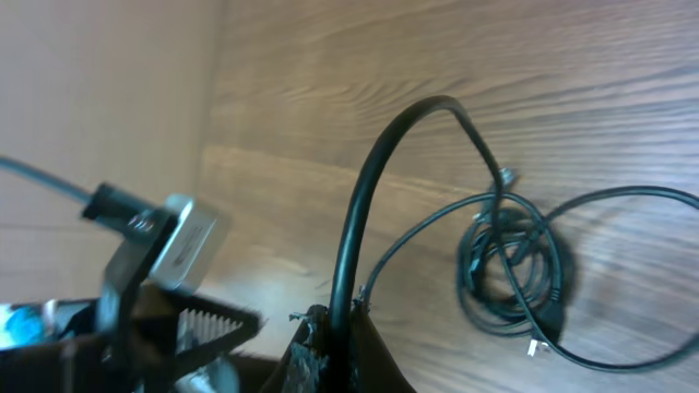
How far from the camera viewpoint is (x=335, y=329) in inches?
3.07

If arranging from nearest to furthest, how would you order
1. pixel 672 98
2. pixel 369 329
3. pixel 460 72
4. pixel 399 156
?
pixel 369 329
pixel 672 98
pixel 460 72
pixel 399 156

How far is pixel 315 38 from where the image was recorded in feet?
1.929

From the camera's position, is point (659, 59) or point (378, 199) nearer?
point (659, 59)

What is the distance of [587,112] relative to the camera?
0.305 meters

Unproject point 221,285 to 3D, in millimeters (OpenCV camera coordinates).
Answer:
(-258, 187, 729)

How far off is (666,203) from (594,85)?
0.366 feet

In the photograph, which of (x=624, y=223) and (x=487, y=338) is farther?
(x=487, y=338)

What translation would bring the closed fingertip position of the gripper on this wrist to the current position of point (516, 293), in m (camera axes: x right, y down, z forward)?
(0.151, 0.053, 0.220)

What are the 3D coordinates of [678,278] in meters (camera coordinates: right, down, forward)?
(0.241, 0.061, 0.255)

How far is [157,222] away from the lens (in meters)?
0.163

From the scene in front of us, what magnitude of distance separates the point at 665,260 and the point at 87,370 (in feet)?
1.197

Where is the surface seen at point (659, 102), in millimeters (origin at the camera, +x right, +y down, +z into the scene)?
(242, -72, 272)

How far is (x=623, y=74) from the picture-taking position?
289 millimetres

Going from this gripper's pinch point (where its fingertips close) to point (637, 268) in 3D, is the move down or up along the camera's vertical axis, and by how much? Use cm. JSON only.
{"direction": "down", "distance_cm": 2.2}

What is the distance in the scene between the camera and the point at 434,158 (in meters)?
0.406

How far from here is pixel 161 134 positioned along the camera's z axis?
2.649ft

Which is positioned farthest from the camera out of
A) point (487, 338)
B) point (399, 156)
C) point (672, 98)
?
point (399, 156)

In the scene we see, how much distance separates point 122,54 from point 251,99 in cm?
29.7

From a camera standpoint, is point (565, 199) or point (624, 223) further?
point (565, 199)

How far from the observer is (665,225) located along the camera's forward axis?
0.262 m

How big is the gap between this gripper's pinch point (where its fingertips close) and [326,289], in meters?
0.430

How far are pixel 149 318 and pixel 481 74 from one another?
368 millimetres

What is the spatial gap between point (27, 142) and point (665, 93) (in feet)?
3.034

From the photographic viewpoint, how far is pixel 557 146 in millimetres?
319

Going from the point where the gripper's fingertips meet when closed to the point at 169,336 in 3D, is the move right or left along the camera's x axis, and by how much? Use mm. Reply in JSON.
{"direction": "left", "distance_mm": 96}
